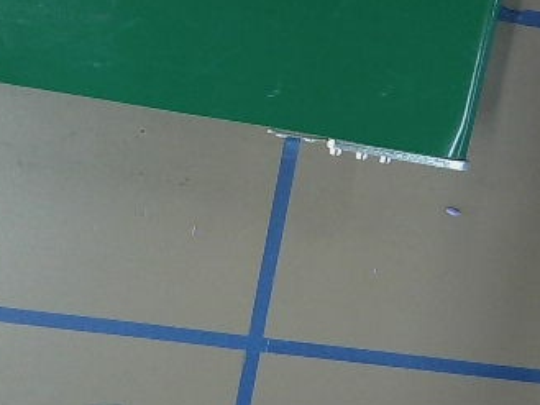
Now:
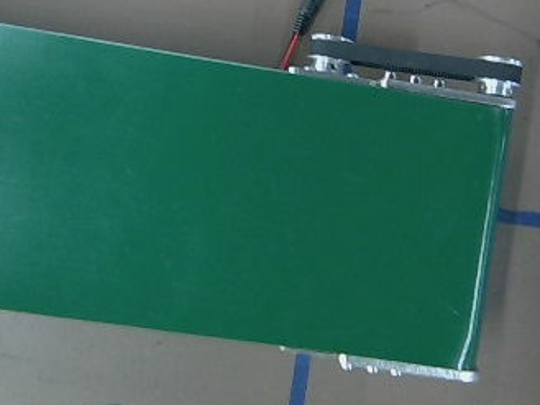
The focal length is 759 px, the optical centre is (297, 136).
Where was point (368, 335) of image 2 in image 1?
[358, 119]
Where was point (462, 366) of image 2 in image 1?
[452, 155]
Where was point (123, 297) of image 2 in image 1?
[105, 70]
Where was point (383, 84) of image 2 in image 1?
out of view
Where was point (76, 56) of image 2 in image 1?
out of view
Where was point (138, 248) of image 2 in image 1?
[120, 19]
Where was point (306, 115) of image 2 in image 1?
out of view
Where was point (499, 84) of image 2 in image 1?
out of view
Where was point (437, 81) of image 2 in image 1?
out of view
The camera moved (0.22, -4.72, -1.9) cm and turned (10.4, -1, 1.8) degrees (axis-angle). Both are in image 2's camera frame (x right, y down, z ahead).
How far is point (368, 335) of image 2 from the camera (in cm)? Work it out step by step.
In image 1: (358, 119)
Lens distortion: small
Without the rotation = (358, 119) rotated by (-10.4, 1, -1.8) degrees = (374, 256)
Shift in y = 256 - 335 = -79 px
Pixels from centre = 256 - 136 = 120 px
Depth = (focal length * move down - pixels from centre * move ahead) / shift = (759 * (-4.72) - 120 * (-1.9)) / (-79) = (-3582.48 - (-228)) / (-79) = -3354.48 / (-79) = 42.5 cm
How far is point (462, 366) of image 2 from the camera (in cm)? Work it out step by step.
In image 1: (452, 155)
Lens distortion: small
Without the rotation = (452, 155) rotated by (-10.4, 1, -1.8) degrees = (472, 290)
Shift in y = 290 - 366 = -76 px
Pixels from centre = 290 - 136 = 154 px
Depth = (focal length * move down - pixels from centre * move ahead) / shift = (759 * (-4.72) - 154 * (-1.9)) / (-76) = (-3582.48 - (-292.6)) / (-76) = -3289.88 / (-76) = 43.3 cm
